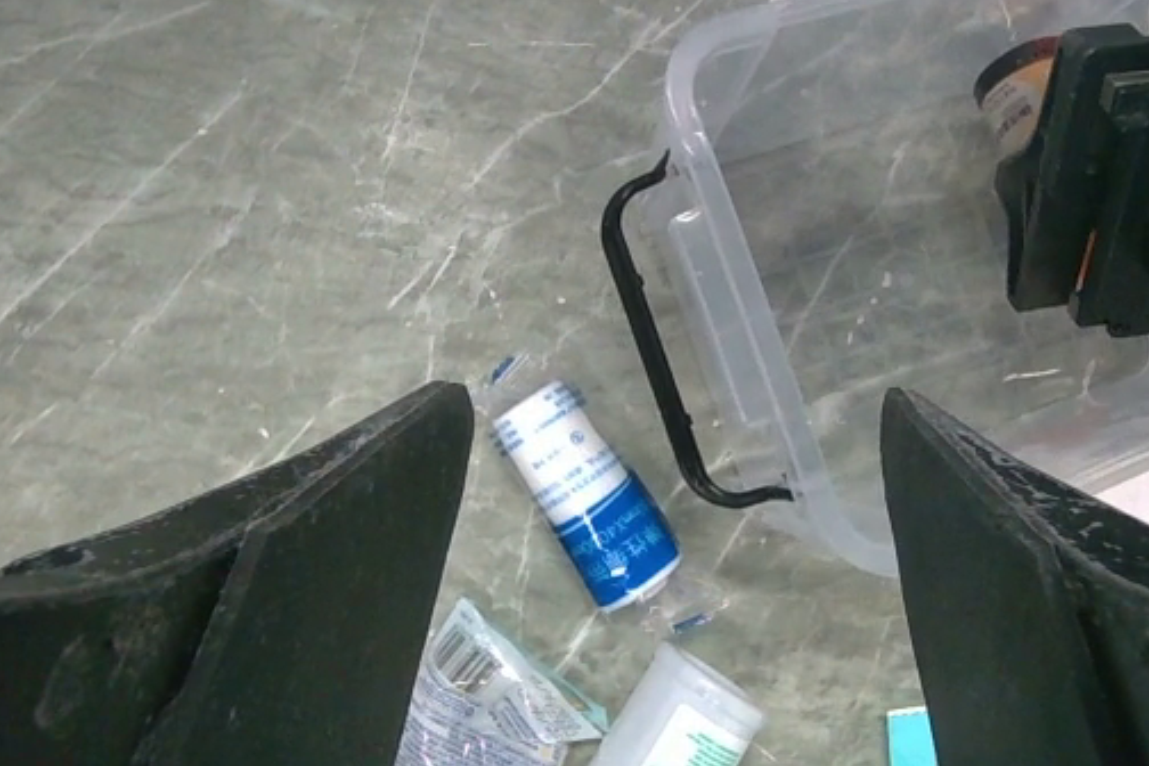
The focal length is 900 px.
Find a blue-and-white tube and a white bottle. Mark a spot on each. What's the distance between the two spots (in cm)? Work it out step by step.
Blue-and-white tube: at (612, 530), depth ~ 31.2 cm
White bottle: at (682, 730), depth ~ 29.4 cm
Offset across the image ~ 6.7 cm
Depth offset = 31.2 - 29.4 = 1.8 cm
Total distance = sqrt(offset across the image**2 + depth offset**2) = sqrt(6.7**2 + 1.8**2) = 6.9 cm
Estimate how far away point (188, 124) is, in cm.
34.0
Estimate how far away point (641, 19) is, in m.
0.382
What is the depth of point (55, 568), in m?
0.073
